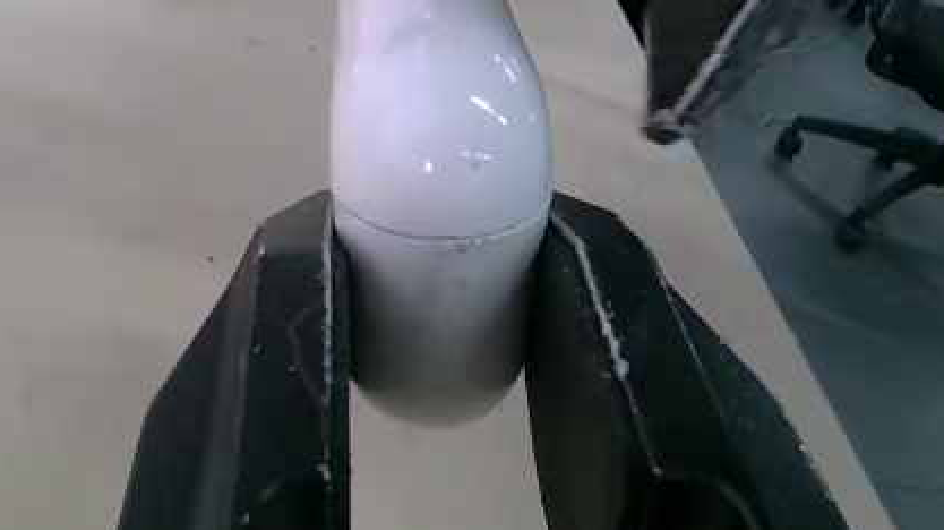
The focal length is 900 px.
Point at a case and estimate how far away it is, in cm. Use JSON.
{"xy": [438, 189], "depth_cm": 7.4}
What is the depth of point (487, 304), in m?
0.078
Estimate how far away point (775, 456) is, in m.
0.061
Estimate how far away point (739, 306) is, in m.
0.238
